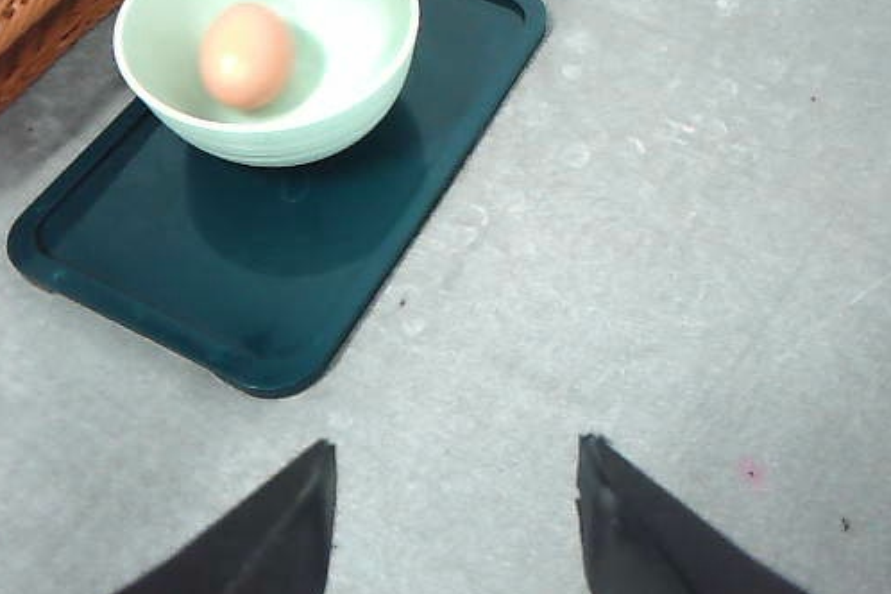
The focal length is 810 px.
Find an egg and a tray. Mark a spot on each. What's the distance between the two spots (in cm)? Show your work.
Egg: pixel (246, 45), depth ~ 38.5 cm
Tray: pixel (249, 269), depth ~ 36.2 cm
Difference in the image plane ~ 10.7 cm
Depth difference = 38.5 - 36.2 = 2.3 cm
Distance = sqrt(difference in the image plane**2 + depth difference**2) = sqrt(10.7**2 + 2.3**2) = 10.9 cm
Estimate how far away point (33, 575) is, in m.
0.299
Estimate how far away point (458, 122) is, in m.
0.403
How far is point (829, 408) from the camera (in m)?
0.332
